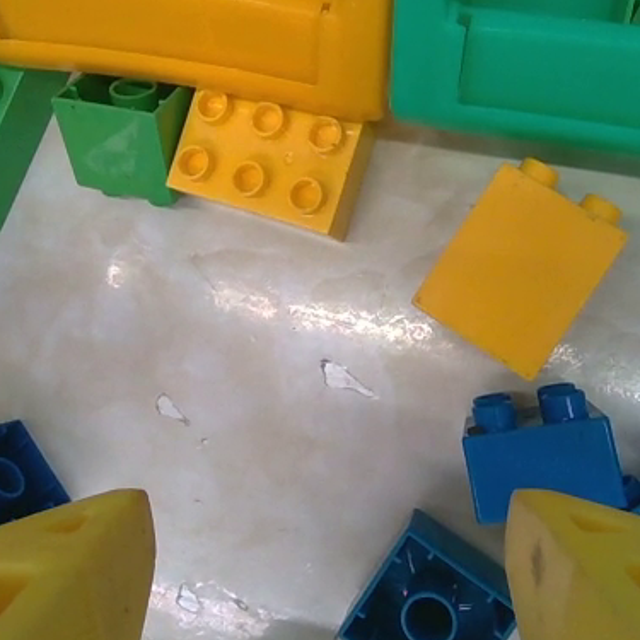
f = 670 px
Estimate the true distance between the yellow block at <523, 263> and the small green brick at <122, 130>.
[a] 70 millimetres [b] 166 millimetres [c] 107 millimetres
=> [c] 107 millimetres
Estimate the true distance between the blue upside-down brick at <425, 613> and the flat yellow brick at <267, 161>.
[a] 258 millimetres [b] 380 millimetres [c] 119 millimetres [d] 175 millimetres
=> [c] 119 millimetres
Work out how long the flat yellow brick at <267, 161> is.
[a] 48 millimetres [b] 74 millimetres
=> [a] 48 millimetres
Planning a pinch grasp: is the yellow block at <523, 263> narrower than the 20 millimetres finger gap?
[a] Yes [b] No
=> [b] No
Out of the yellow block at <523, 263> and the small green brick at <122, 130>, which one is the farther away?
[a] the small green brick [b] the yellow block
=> [a] the small green brick
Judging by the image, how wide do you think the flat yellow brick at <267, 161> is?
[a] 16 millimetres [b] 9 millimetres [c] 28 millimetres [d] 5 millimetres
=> [c] 28 millimetres
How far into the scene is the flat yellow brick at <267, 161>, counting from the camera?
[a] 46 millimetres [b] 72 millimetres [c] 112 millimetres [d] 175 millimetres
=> [d] 175 millimetres
